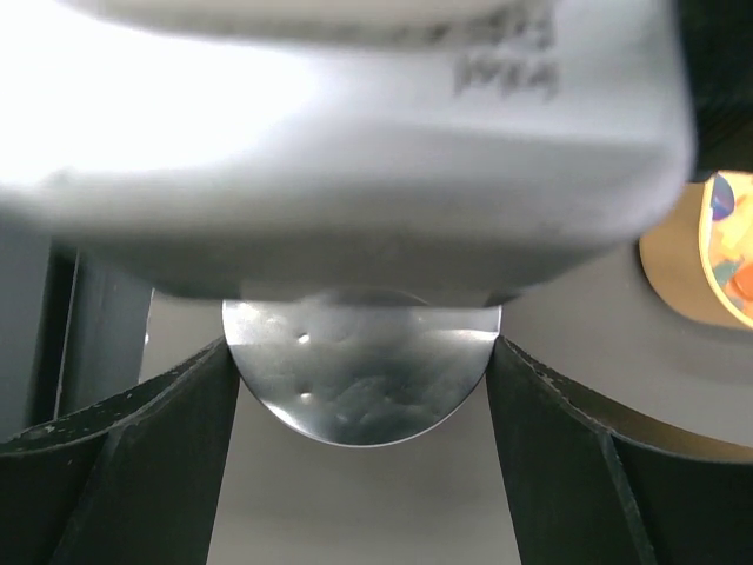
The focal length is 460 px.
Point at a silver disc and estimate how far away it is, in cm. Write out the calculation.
Pixel: (357, 376)
Edge pixels: (241, 374), (487, 364)
Span in the image = √((487 − 241)² + (374 − 364)²) = 246 px
Actual span ≈ 7.1 cm
Distance = focal length × actual span ÷ span in the image = 460 × 7.1 ÷ 246 = 13.3 cm
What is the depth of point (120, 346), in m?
0.206
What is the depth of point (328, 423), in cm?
13.3
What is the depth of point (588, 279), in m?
0.209
